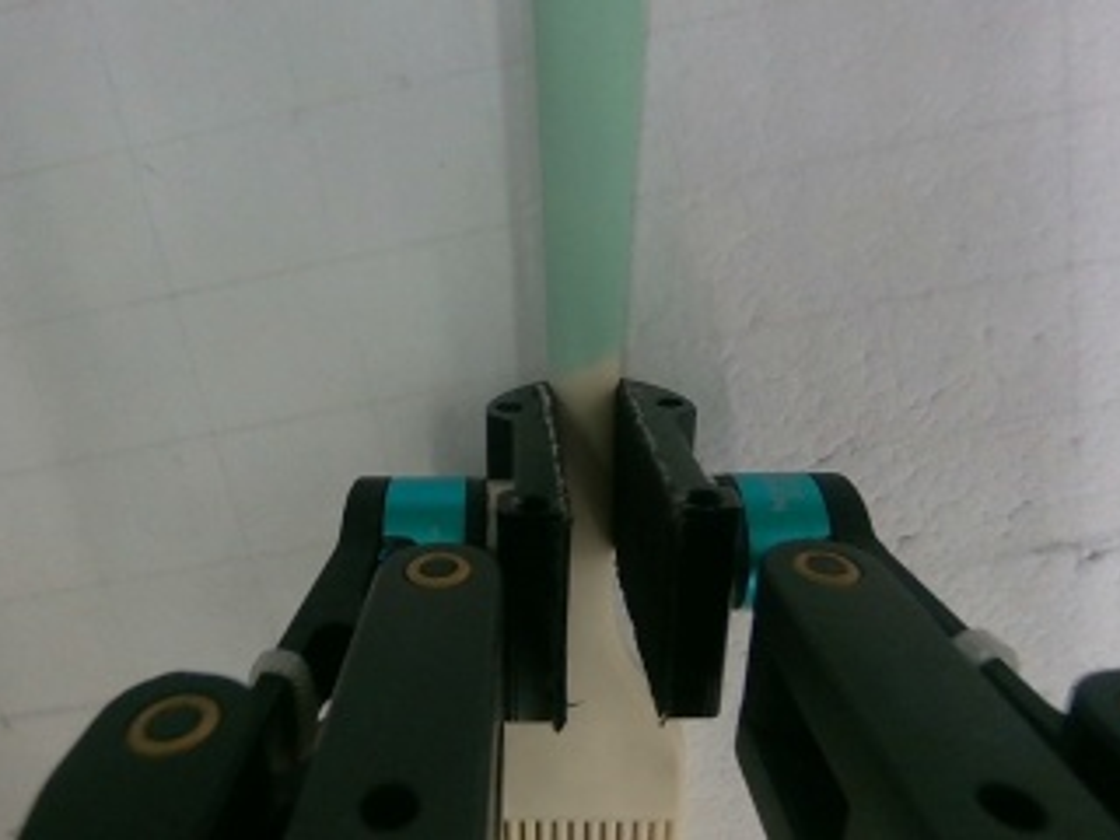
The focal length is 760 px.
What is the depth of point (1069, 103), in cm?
9.4
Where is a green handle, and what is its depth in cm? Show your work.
Position in the image: (593, 173)
Opposite edges: (544, 187), (635, 187)
Size in pixels = 635 − 544 = 91 px
Real size ≈ 1.2 cm
Depth = focal length × real size ÷ size in pixels = 760 × 1.2 ÷ 91 = 10.0 cm
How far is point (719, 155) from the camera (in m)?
0.097
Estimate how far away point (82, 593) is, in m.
0.116
